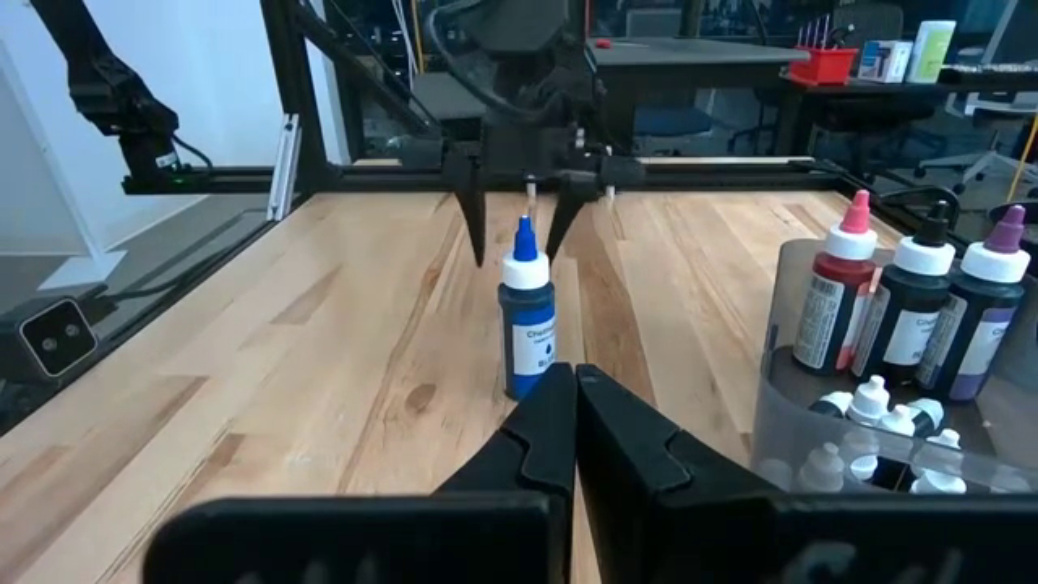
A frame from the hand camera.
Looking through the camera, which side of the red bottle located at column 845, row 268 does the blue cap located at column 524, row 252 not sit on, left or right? right
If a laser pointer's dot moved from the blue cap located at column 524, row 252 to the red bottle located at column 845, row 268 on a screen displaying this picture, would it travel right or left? right
